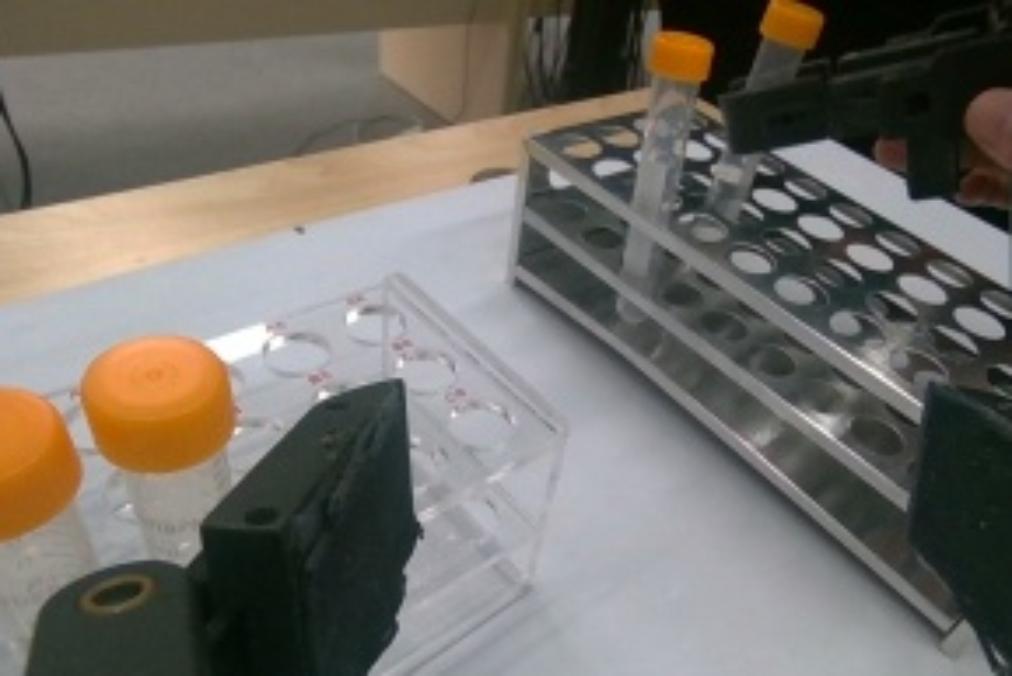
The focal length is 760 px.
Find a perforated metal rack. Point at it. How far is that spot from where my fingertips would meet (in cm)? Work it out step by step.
Where the fingertips would meet: pixel (653, 463), depth ≈ 11.2 cm
Perforated metal rack: pixel (814, 309), depth ≈ 25.3 cm
Ahead = object depth − fingertip depth = 25.3 − 11.2 = 14.1 cm
Right of the fingertips ≈ 6.7 cm
Down from the fingertips ≈ -4.3 cm
Total distance = √(ahead² + right² + down²) = √(14.1² + 6.7² + (-4.3)²) = 16.2 cm
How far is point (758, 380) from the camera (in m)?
0.27
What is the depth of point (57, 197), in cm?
151.4
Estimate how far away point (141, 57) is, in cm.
204.4
